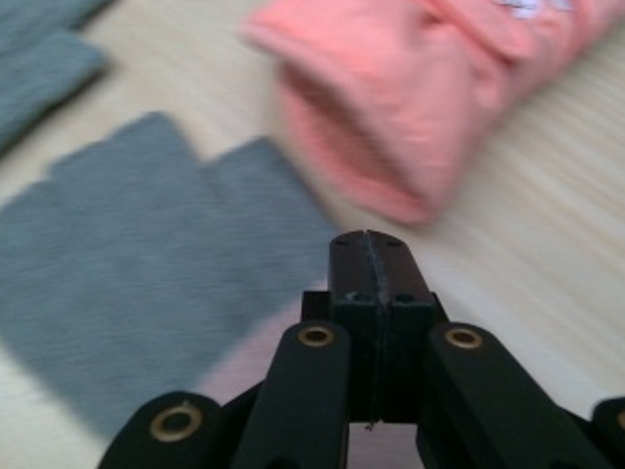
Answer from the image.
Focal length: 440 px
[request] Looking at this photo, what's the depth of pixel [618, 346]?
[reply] 0.136 m
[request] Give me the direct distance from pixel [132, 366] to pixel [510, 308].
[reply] 0.124 m
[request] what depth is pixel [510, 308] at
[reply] 0.143 m
